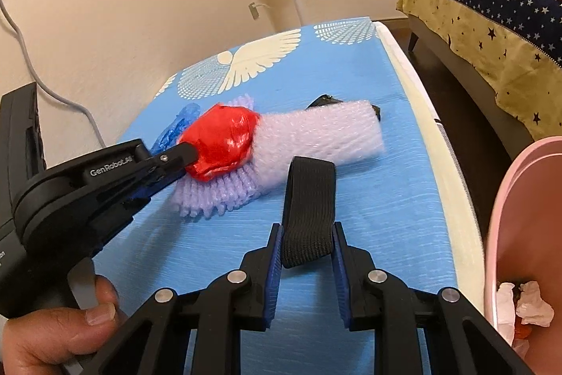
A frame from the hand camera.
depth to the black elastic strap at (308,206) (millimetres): 131
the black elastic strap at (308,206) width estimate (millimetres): 28
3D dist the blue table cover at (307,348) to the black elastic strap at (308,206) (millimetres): 76
